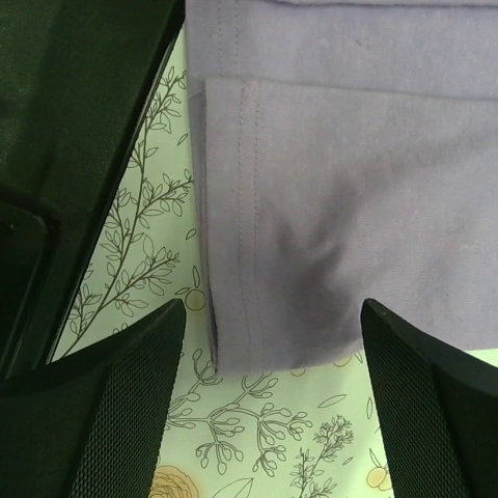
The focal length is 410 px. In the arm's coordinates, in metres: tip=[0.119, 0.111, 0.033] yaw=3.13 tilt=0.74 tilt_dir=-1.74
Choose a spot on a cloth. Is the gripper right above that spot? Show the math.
Cloth: at (455, 212)
Going straight down, the gripper lands at: (264, 291)
Error right in the picture ≈ 0.084 m
Error up in the picture ≈ 0.033 m
Picture right, in the arm's axes = (cos(yaw), sin(yaw)) = (cos(3.13), sin(3.13)) = (-1.000, 0.012)
Picture up, in the arm's axes = (-sin(yaw), cos(yaw)) = (-0.012, -1.000)
Move = error right * picture right + error up * picture up = 0.084 * (-1.000, 0.012) + 0.033 * (-0.012, -1.000) = (-0.084, -0.032) m
New position = tip + move = (0.119, 0.111) + (-0.084, -0.032) = (0.035, 0.079) m
Length of the move = sqrt((-0.084)^2 + (-0.032)^2) = 0.090 m
Lined up (within 0.02 m)? 0.090 >= 0.02, so no
